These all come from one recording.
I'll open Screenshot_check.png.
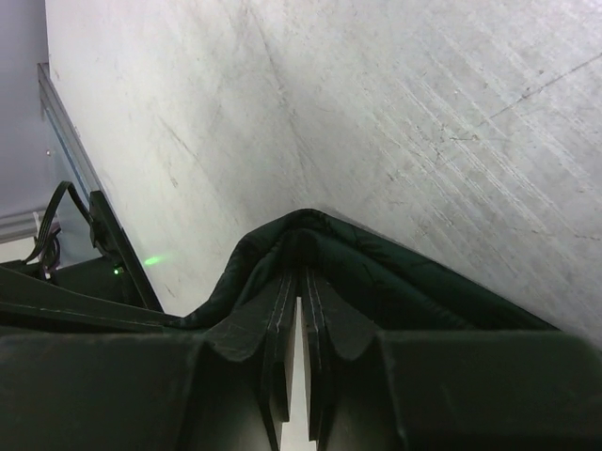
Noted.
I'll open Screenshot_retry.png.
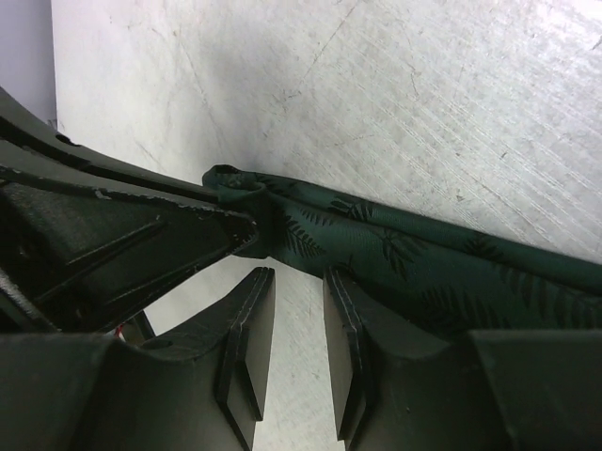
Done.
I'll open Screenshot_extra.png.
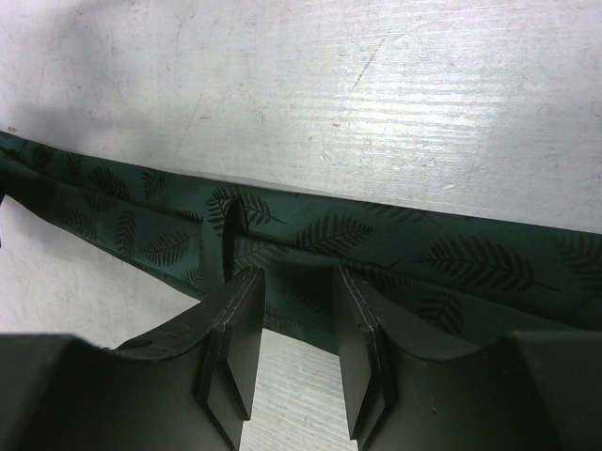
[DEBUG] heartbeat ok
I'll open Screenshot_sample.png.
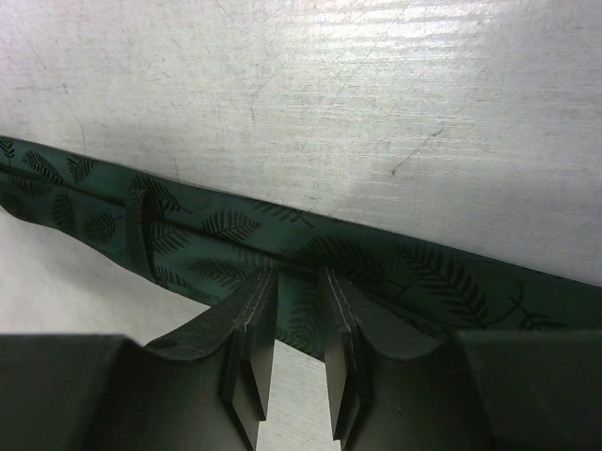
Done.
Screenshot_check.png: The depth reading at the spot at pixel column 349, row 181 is 13.7 cm.
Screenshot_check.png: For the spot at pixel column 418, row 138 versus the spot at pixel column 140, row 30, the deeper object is the spot at pixel column 140, row 30.
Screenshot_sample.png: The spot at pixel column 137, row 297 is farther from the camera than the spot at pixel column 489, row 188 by 12.3 cm.
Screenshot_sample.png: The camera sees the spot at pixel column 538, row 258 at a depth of 11.3 cm.
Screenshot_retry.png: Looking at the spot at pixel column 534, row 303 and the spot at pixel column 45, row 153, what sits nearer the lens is the spot at pixel column 534, row 303.
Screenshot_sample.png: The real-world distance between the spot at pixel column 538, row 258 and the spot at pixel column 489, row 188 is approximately 2.7 cm.
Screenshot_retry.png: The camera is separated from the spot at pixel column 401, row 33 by 11.6 cm.
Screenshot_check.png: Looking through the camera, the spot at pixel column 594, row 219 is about 8.5 cm away.
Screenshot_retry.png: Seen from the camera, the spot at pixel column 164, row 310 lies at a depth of 32.8 cm.
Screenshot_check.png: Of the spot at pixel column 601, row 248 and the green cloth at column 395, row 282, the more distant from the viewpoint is the green cloth at column 395, row 282.
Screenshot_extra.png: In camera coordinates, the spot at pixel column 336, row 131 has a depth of 14.5 cm.
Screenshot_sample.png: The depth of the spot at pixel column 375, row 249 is 13.7 cm.
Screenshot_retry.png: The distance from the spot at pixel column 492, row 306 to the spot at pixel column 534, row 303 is 1.1 cm.
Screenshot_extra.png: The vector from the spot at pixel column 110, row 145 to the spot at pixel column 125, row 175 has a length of 2.3 cm.
